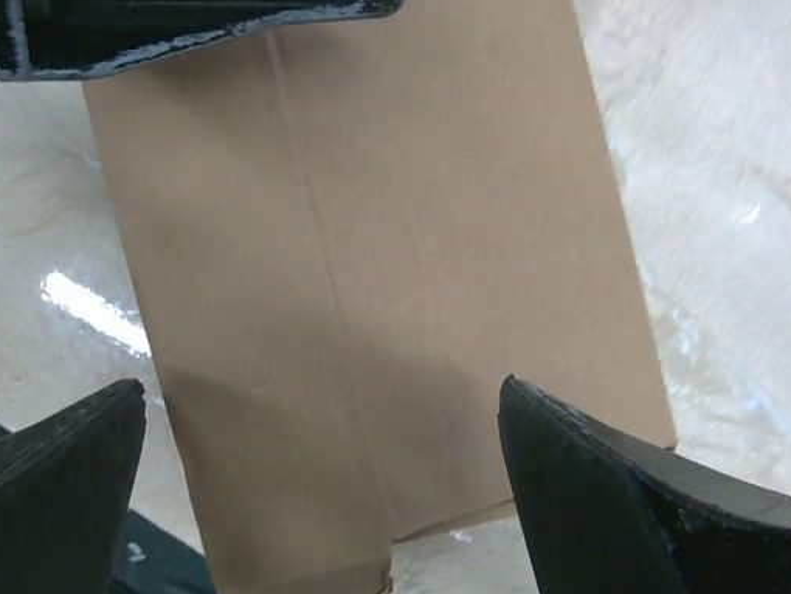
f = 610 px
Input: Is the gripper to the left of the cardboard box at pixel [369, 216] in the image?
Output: yes
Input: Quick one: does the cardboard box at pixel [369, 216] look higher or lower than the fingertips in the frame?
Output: higher
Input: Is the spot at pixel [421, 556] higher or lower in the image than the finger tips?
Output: lower
